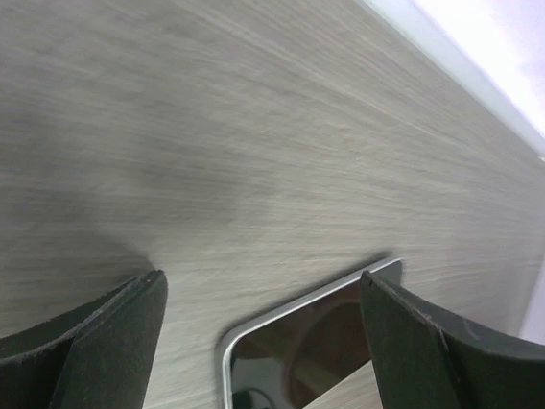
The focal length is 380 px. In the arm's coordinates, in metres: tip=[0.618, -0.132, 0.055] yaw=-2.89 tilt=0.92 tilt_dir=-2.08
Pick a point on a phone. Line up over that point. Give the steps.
Phone: at (280, 359)
Where the gripper would land: (216, 258)
Offset right in the image ≈ 0.036 m
Offset up in the image ≈ -0.067 m
Image right, in the arm's axes = (cos(yaw), sin(yaw)) = (cos(-2.89), sin(-2.89)) = (-0.969, -0.249)
Image up, in the arm's axes = (-sin(yaw), cos(yaw)) = (0.249, -0.969)
Move = offset right × image right + offset up × image up = 0.036 × (-0.969, -0.249) + (-0.067) × (0.249, -0.969) = (-0.052, 0.056) m
Target = tip + move = (0.618, -0.132) + (-0.052, 0.056) = (0.566, -0.076) m
Distance to move = √((-0.052)² + 0.056²) = 0.076 m
Lined up before moving (within 0.02 m)? 0.076 ≥ 0.02, so no
